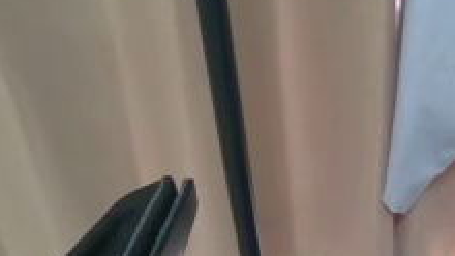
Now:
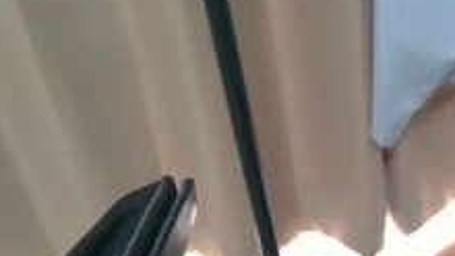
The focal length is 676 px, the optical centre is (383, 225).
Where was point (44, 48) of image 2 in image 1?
[17, 78]
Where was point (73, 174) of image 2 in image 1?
[43, 214]
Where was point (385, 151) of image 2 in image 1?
[397, 215]
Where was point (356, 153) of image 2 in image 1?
[363, 209]
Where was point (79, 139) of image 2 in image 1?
[52, 178]
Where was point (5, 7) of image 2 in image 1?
out of view
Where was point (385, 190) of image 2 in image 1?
[393, 250]
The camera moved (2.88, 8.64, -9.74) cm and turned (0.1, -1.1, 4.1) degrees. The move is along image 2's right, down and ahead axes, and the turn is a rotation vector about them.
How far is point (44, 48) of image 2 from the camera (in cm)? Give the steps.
Match in image 1: (17, 78)
Lens distortion: small
Corrected for the turn = (17, 78) rotated by (-0.1, 1.1, -4.1) degrees = (24, 107)
Parallax in y = 107 - 48 = 59 px
Pixels from centre = 107 - 225 = -118 px
Depth = (focal length * move down - pixels from centre * move ahead) / parallax = (676 * 8.64 - (-118) * (-9.74)) / 59 = (5840.64 - 1149.32) / 59 = 4691.32 / 59 = 79.5 cm
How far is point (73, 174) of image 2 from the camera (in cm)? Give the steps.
Match in image 1: (43, 214)
Lens distortion: small
Corrected for the turn = (43, 214) rotated by (-0.1, 1.1, -4.1) degrees = (59, 239)
Parallax in y = 239 - 174 = 65 px
Pixels from centre = 239 - 225 = 14 px
Depth = (focal length * move down - pixels from centre * move ahead) / parallax = (676 * 8.64 - 14 * (-9.74)) / 65 = (5840.64 - (-136.36)) / 65 = 5977 / 65 = 92.0 cm
